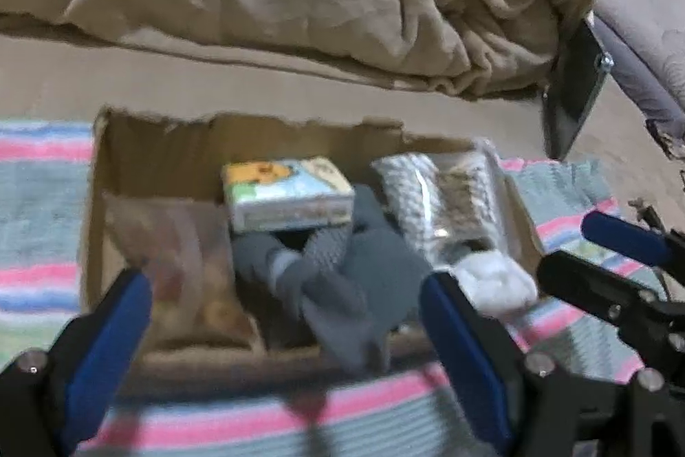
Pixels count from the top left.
(1) Drawing a vertical line through the silver foil packet at (443, 197), how many of the tissue pack and the silver foil packet at (443, 197) lie strictly to its right in the picture: none or one?
Solution: none
(2) To line the silver foil packet at (443, 197) up vertically with the tissue pack in the picture, must the silver foil packet at (443, 197) slide to the right?
Solution: no
